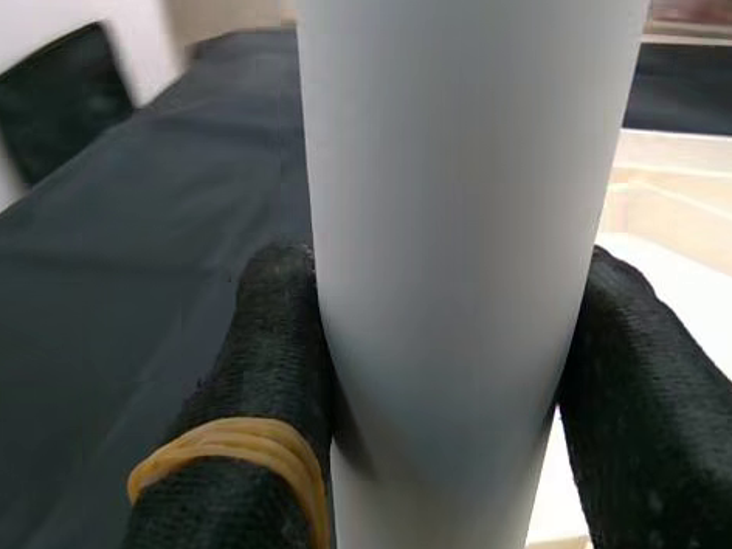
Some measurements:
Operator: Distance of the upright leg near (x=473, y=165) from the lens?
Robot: Approx. 2.2 in.
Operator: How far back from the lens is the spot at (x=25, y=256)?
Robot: Approx. 14.5 in.
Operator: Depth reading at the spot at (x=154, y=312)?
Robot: Approx. 12.9 in.
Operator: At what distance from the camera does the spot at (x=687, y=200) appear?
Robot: Approx. 12.7 in.
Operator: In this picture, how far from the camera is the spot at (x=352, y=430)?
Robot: Approx. 3.2 in.
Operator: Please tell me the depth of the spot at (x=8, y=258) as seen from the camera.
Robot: Approx. 14.6 in.
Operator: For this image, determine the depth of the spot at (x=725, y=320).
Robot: Approx. 11.2 in.
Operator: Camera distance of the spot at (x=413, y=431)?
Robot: Approx. 2.9 in.
